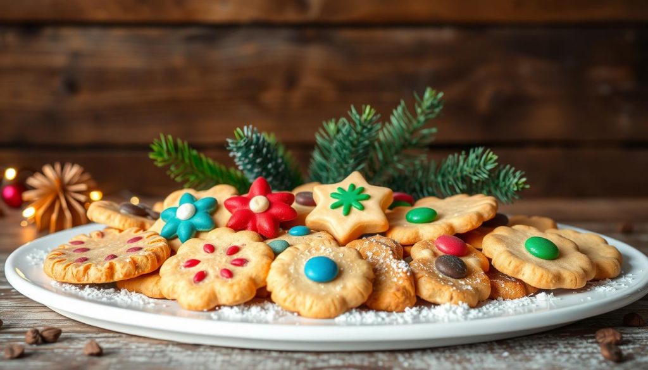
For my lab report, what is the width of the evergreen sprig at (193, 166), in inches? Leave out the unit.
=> 1.0
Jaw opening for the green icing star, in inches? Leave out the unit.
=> 0.9
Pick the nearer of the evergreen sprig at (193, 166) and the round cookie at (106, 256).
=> round cookie
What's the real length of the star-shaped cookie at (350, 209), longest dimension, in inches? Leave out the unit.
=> 1.9
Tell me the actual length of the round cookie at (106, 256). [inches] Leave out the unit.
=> 2.7
